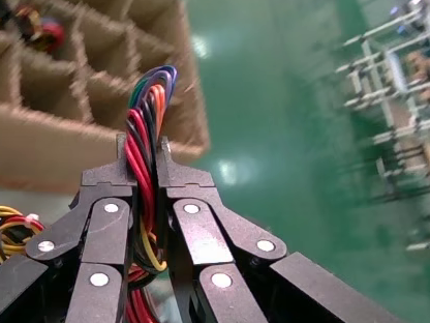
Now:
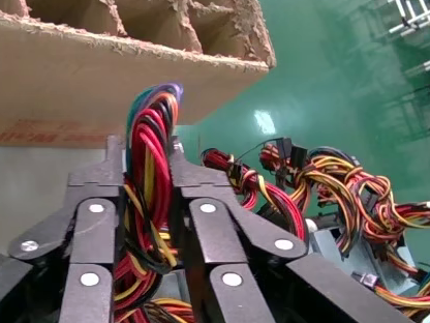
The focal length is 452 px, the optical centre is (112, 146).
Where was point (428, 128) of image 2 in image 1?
[373, 197]
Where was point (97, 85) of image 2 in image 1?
[65, 155]
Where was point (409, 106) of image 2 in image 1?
[358, 174]
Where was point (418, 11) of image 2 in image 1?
[372, 89]
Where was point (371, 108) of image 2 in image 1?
[323, 172]
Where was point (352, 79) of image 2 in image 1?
[309, 143]
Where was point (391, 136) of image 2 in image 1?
[339, 200]
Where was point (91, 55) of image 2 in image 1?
[62, 136]
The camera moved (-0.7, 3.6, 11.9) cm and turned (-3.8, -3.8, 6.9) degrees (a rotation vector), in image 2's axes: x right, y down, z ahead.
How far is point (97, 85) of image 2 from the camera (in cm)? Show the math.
Same point in image 1: (65, 155)
Lens distortion: small
With the camera's turn undone = (65, 155) rotated by (3.8, 3.8, -6.9) degrees = (95, 129)
Parallax in y = 129 - 85 = 44 px
Pixels from centre = 129 - 146 = -17 px
Depth = (focal length * move down - pixels from centre * move ahead) / parallax = (452 * 3.6 - (-17) * 11.9) / 44 = (1627.2 - (-202.3)) / 44 = 1829.5 / 44 = 41.6 cm
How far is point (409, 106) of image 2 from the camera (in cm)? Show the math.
Same point in image 1: (358, 174)
Lens distortion: small
With the camera's turn undone = (358, 174) rotated by (3.8, 3.8, -6.9) degrees = (398, 112)
Parallax in x = 398 - 409 = -11 px
Pixels from centre = 398 - 112 = 286 px
Depth = (focal length * move right - pixels from centre * move ahead) / parallax = (452 * (-0.7) - 286 * 11.9) / (-11) = (-316.4 - 3403.4) / (-11) = -3719.8 / (-11) = 338.2 cm
